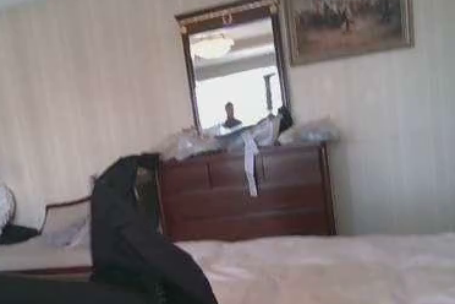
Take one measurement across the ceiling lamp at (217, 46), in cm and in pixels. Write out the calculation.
Actual span ≈ 30.8 cm
Opposite edges: (193, 52), (234, 42)
Apparent span = sqrt((234 - 193)^2 + (52 - 42)^2) = 42 px
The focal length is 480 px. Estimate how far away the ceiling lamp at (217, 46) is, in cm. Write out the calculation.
Distance from the camera = focal length * actual span / apparent span = 480 * 30.8 / 42 = 352.0 cm
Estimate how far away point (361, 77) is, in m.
3.247
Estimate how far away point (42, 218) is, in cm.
415.9
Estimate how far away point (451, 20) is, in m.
3.032
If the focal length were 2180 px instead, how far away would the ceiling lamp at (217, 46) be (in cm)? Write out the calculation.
Distance from the camera = focal length * actual span / apparent span = 2180 * 30.8 / 42 = 1598.7 cm
